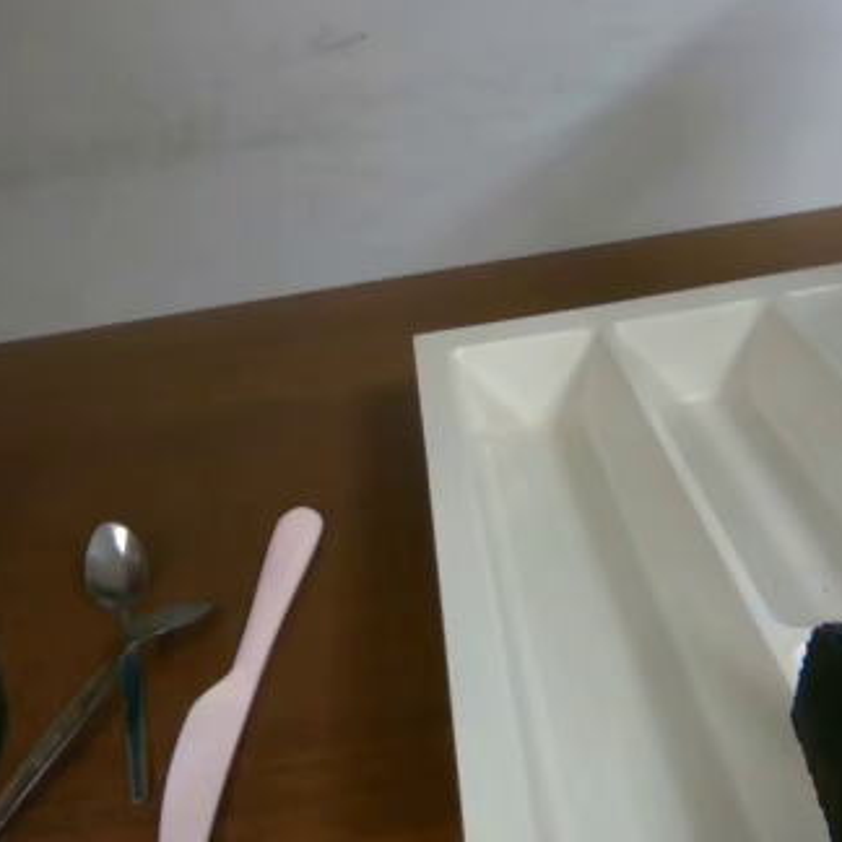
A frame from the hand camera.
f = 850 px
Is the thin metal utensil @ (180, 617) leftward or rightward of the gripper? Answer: Left
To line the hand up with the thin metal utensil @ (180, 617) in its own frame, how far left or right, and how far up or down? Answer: 93 mm left, 172 mm down
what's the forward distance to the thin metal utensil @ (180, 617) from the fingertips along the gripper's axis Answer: 200 mm
